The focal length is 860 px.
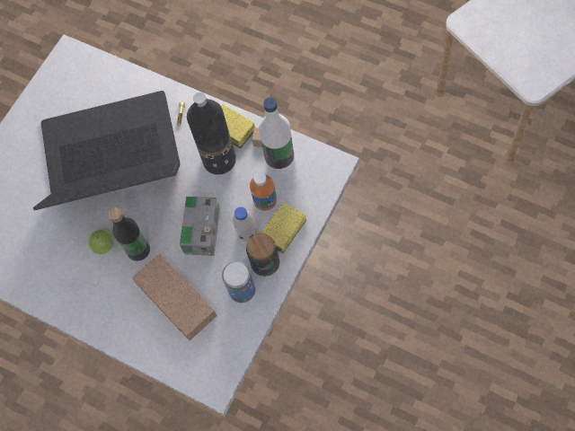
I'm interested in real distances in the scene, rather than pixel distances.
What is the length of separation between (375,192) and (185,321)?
4.283ft

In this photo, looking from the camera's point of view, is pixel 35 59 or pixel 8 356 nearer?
pixel 8 356

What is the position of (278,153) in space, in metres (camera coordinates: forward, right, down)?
(2.105, -0.023, -0.151)

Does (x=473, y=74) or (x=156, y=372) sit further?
(x=473, y=74)

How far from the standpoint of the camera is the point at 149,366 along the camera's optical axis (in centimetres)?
204.3

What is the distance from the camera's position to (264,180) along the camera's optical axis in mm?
2071

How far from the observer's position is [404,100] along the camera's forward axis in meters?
3.306

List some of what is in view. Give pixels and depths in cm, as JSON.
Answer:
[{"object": "bottle", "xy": [211, 135], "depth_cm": 203.9}, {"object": "can", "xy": [238, 281], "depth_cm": 198.2}]

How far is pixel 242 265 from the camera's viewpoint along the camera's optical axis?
199.7 cm

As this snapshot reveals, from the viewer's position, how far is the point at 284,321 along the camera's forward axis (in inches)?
117.87

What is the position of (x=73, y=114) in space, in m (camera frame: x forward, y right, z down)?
(2.322, -0.579, -0.273)

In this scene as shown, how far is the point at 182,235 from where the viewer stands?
6.881 feet

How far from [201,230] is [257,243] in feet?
0.538

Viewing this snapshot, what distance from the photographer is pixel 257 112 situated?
10.932 feet

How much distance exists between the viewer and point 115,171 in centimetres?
224.4

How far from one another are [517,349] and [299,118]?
1.175 m

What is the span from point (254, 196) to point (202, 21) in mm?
1614

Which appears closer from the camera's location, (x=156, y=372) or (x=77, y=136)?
(x=156, y=372)
